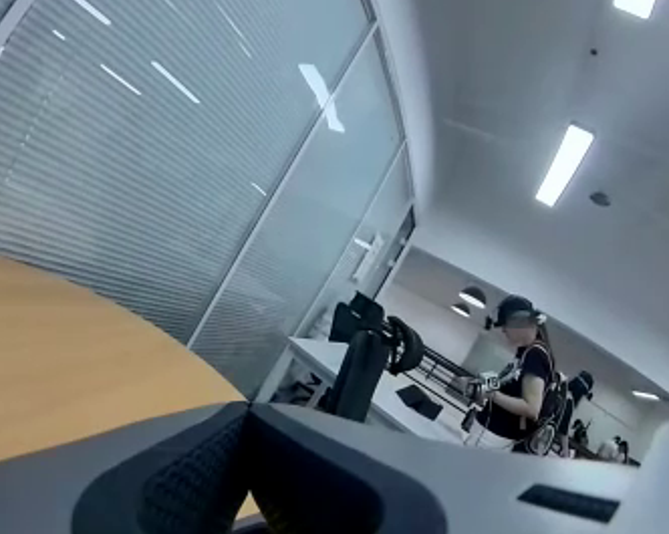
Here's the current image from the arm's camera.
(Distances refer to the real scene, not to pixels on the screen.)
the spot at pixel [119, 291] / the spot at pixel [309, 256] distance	1.20 metres
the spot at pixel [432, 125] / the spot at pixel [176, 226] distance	2.65 metres
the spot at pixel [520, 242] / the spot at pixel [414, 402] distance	3.16 metres
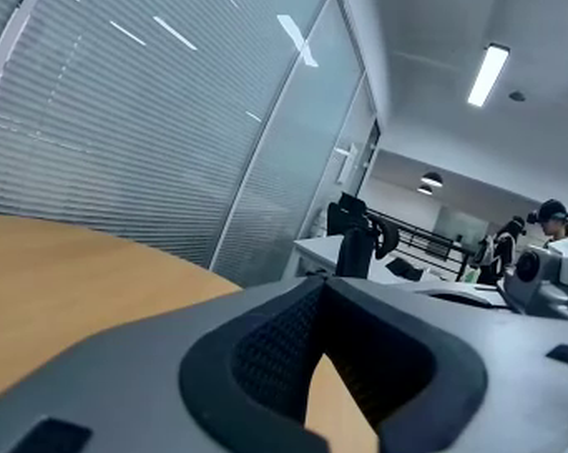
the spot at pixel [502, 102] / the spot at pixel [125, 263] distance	4.84 metres
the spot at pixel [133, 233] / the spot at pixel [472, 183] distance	4.66 metres
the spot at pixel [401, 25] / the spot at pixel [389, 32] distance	0.45 metres
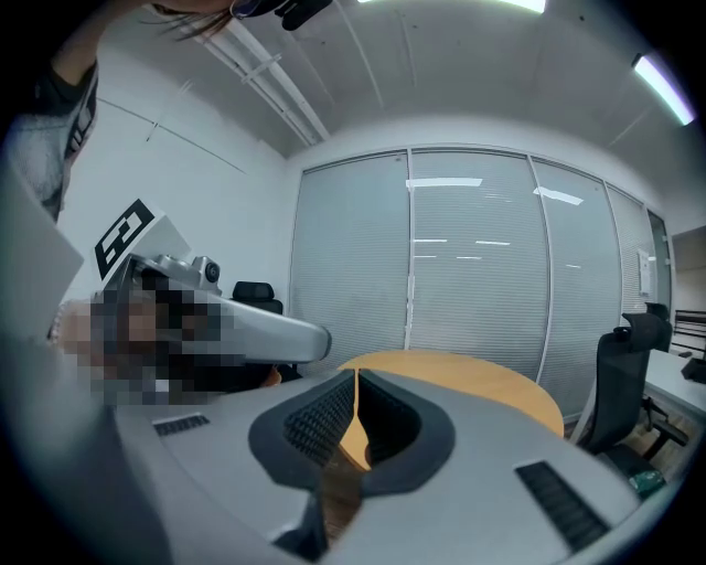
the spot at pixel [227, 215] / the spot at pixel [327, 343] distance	1.56 metres
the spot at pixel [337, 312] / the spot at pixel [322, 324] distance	0.18 metres
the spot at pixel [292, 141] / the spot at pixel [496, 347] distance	2.92 metres
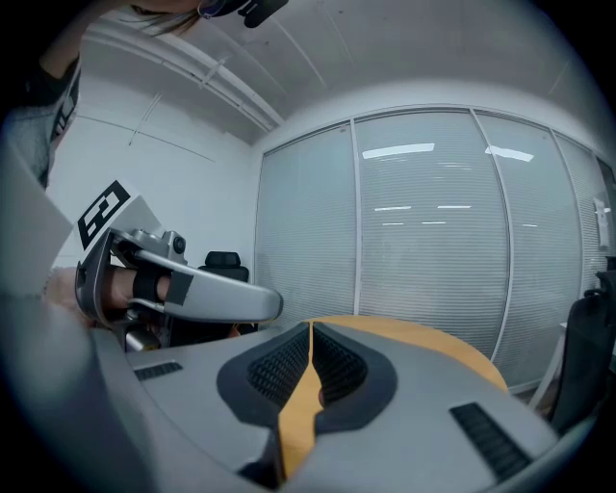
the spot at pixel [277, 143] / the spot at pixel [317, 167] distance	0.66 metres
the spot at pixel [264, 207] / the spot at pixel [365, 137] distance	1.17 metres
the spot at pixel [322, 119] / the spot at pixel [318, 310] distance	1.80 metres
